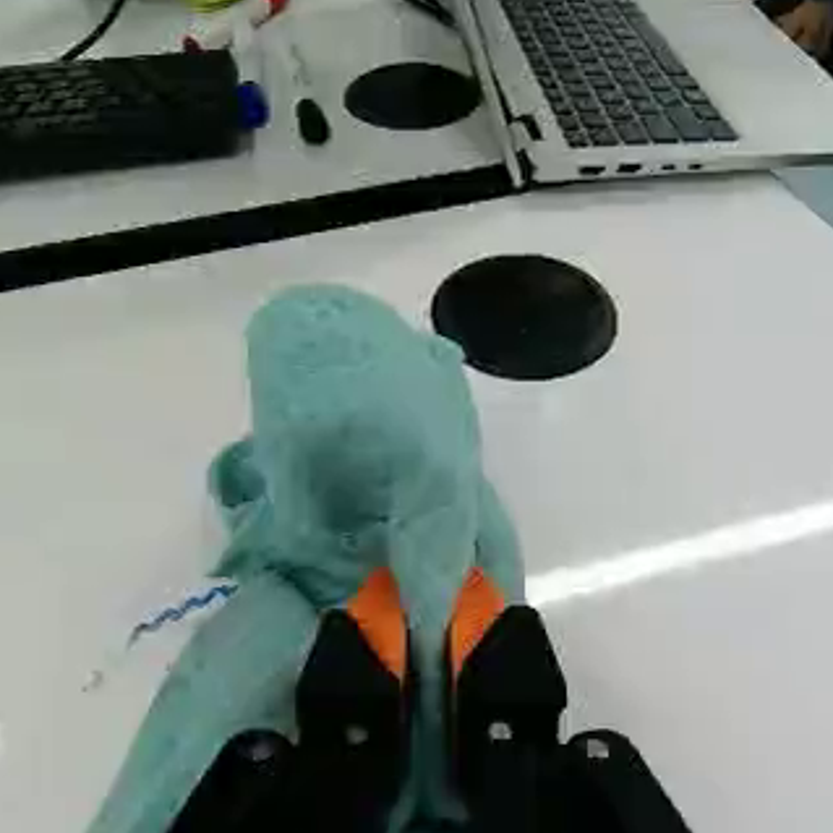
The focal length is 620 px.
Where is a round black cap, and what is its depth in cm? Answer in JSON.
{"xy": [526, 314], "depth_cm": 30.2}
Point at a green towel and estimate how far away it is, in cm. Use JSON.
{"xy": [361, 424], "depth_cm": 15.3}
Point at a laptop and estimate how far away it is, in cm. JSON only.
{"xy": [620, 66], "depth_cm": 40.9}
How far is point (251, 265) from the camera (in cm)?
32.7
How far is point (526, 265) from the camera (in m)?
0.323
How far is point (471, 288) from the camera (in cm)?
31.4
